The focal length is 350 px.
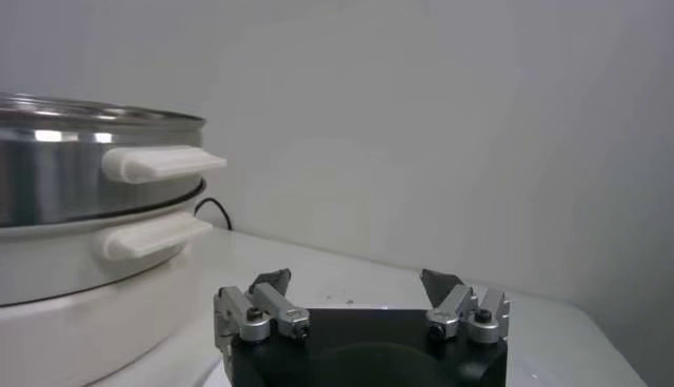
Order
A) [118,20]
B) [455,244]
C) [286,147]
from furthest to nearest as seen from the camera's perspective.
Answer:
[118,20], [286,147], [455,244]

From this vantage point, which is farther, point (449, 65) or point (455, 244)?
point (455, 244)

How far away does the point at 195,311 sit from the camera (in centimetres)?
40.2

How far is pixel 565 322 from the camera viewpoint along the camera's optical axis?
0.47 m

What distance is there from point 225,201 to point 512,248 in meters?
0.51

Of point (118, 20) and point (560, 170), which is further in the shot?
point (118, 20)

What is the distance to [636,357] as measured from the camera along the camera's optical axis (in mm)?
518

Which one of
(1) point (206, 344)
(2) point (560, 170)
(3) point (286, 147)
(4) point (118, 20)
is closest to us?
(1) point (206, 344)

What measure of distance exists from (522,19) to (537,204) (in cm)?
26.0

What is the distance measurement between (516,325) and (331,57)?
47.6 cm

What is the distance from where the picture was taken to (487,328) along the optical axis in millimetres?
146

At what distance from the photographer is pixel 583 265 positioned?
510mm

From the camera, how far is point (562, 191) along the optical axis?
498 mm

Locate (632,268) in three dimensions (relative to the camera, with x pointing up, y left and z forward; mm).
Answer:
(-101, -415, 492)

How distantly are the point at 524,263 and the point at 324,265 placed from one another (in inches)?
12.23

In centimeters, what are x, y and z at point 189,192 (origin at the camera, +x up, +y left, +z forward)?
(0.4, 14.6, 33.4)

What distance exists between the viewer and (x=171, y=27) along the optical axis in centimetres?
64.1

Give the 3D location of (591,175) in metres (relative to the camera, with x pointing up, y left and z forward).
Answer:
(0.031, -0.350, 0.483)

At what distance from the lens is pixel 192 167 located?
0.881ft

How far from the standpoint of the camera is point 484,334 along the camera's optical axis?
5.76 inches

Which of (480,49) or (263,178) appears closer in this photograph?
(480,49)

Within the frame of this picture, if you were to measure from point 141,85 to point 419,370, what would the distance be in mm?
754

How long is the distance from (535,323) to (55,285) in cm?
52.1
